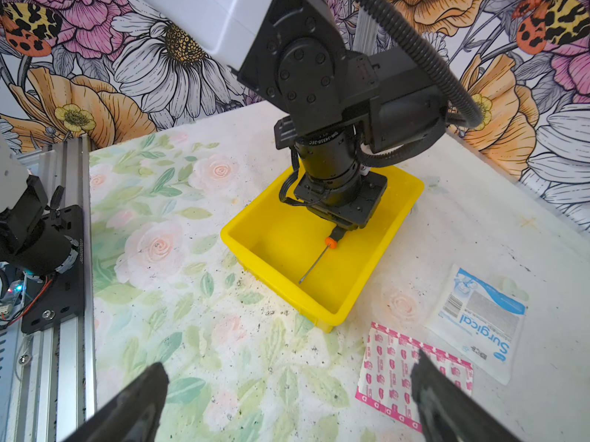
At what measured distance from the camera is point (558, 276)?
14.02 inches

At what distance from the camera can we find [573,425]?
0.848ft

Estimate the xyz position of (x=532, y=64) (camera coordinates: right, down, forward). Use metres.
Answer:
(0.384, -0.236, 0.421)

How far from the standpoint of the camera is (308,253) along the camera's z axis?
14.73 inches

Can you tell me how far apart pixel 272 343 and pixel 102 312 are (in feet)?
0.780

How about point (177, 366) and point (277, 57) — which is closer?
point (277, 57)

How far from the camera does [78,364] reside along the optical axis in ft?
0.961

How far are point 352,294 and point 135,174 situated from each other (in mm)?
459

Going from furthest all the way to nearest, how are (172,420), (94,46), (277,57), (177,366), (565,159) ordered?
(94,46)
(565,159)
(177,366)
(172,420)
(277,57)

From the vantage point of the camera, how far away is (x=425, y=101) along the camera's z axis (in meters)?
0.190

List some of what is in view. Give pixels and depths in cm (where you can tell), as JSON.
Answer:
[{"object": "white-and-blue surgical packet", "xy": [480, 321], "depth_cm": 31.6}, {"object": "yellow bin", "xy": [245, 245]}, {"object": "flat red-and-white packet", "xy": [391, 360], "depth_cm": 29.4}, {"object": "screwdriver", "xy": [331, 243], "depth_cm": 37.2}]

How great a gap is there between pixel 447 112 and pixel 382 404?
0.279 metres

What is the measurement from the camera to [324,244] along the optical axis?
38.2 centimetres

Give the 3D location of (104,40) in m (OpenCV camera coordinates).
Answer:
(-0.354, -0.314, 0.467)

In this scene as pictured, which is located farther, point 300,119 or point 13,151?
point 13,151

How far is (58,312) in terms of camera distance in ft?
1.045

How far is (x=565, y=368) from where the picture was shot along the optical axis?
289 millimetres

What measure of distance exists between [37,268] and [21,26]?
383 millimetres
